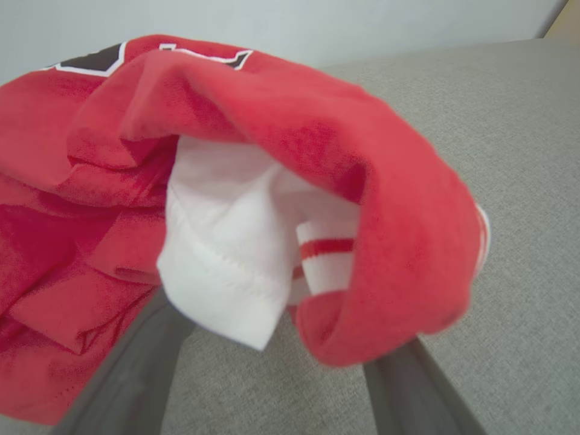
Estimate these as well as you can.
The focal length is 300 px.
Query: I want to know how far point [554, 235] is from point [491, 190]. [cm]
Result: That's roughly 4.6cm.
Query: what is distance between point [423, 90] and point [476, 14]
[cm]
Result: 39.3cm
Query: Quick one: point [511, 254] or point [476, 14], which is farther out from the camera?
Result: My answer is point [476, 14].
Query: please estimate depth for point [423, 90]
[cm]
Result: 28.3cm, roughly.
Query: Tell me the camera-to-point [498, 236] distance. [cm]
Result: Roughly 17.5cm.
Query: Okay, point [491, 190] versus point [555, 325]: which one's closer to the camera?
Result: Point [555, 325] is the nearer one.
